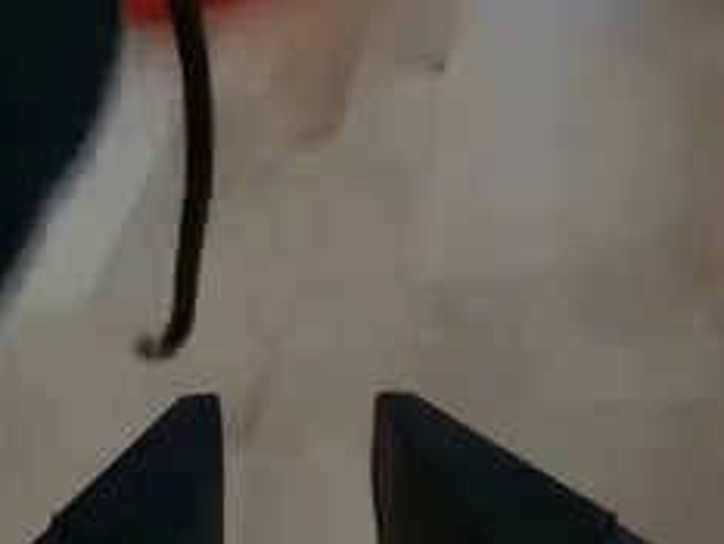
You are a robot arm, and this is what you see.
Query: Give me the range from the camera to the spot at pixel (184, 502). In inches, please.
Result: Approx. 3.0 in
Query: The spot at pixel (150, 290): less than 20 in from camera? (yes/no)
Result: Yes
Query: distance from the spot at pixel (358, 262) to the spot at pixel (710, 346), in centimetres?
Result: Approx. 11.5 cm
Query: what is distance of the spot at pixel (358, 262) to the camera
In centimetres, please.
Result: Approx. 34.8 cm
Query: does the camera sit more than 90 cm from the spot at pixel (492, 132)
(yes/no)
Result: No
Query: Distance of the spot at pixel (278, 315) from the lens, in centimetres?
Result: Approx. 33.8 cm
